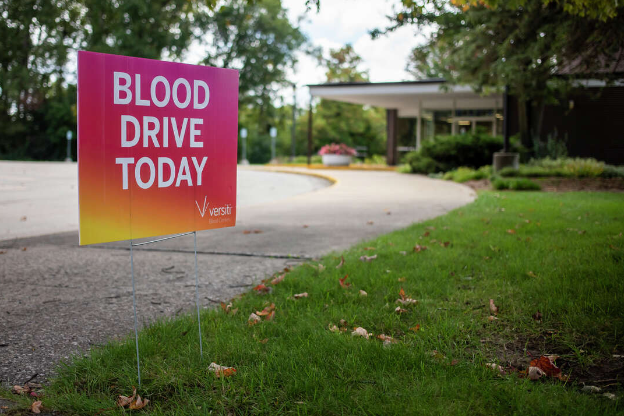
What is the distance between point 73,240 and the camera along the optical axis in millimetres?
6910

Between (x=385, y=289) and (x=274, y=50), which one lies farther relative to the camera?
(x=274, y=50)

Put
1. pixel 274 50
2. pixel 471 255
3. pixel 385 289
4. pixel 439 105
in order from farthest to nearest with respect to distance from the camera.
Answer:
1. pixel 274 50
2. pixel 439 105
3. pixel 471 255
4. pixel 385 289

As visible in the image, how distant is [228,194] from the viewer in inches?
123

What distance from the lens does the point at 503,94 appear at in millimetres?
22169

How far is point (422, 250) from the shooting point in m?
5.60

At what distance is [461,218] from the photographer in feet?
25.8

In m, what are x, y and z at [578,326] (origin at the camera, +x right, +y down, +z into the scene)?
(1.61, 0.71, 3.33)

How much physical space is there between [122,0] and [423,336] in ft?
140

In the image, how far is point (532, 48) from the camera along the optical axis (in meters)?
12.3

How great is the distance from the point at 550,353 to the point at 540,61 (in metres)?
12.5

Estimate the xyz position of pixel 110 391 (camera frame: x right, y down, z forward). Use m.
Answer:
(-0.98, 0.90, 2.68)

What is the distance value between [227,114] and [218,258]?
10.2ft

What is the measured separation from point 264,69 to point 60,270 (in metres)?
42.4

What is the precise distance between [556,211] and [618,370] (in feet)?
18.9

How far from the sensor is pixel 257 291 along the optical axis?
4406 mm

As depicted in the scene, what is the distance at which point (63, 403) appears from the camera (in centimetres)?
251

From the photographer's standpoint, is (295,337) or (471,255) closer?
(295,337)

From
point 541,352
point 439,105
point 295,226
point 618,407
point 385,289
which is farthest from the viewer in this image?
point 439,105

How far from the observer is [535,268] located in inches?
180

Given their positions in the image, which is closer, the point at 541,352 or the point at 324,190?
the point at 541,352

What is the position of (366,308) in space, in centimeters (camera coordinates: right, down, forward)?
(38, 70, 383)

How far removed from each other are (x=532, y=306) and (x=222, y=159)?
2293mm
